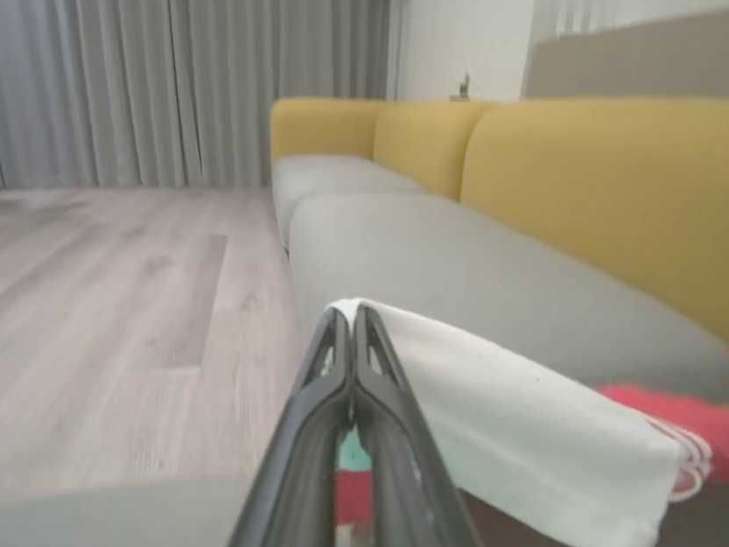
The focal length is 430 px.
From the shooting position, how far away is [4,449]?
771mm

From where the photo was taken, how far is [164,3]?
2889mm

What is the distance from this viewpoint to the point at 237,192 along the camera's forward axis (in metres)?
3.226

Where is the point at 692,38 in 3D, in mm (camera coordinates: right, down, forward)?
(796, -571, 1043)

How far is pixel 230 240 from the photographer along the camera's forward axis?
6.822 ft

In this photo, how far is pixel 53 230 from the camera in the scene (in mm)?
2103

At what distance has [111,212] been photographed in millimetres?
2501

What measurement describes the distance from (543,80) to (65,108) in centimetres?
311.6

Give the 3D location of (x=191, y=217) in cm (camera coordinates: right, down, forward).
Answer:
(-101.3, -32.8, 246.9)

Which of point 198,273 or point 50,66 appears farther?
point 50,66

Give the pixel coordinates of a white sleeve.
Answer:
[536, 410]

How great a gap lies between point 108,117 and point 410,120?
7.653 ft

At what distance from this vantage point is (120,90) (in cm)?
299.5

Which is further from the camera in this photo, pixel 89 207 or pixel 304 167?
pixel 89 207

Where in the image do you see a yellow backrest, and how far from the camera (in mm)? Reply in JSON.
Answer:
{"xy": [666, 192], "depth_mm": 780}

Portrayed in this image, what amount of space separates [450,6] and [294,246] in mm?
1793

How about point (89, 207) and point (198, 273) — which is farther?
point (89, 207)

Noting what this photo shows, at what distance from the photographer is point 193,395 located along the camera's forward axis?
96.7cm

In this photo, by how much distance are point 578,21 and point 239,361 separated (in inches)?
67.13
